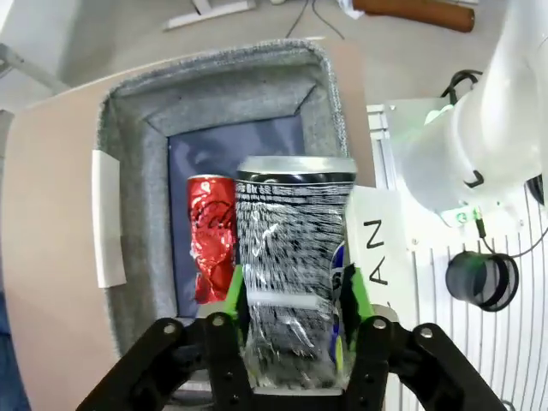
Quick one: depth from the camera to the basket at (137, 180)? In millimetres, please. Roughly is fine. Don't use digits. Three hundred nine millimetres
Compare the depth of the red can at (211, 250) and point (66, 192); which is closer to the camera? The red can at (211, 250)
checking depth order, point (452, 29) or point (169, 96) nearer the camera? Point (169, 96)
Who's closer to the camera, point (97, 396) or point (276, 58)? Point (97, 396)
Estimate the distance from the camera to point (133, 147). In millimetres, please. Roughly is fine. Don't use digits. Three hundred five millimetres
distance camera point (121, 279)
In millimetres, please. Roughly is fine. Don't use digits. Two hundred seventy-one millimetres
